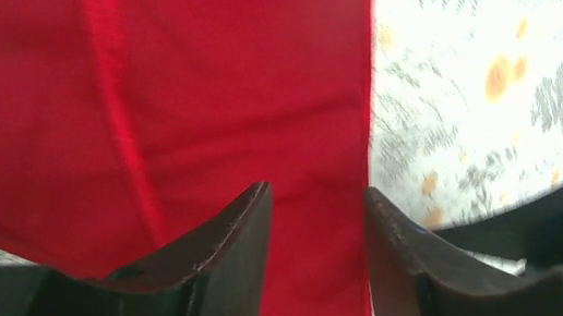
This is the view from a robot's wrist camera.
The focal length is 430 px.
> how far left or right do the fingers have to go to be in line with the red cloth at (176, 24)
left 2.5 in
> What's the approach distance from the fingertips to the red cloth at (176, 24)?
3.2 in
